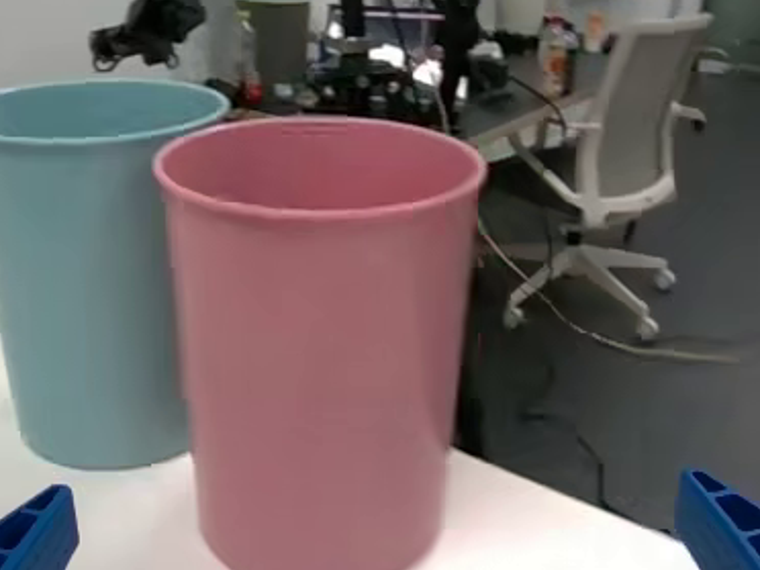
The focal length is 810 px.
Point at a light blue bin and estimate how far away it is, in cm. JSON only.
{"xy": [72, 223], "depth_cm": 44.0}
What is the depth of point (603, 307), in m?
2.643
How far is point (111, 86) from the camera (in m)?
0.561
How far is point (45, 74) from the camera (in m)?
1.731
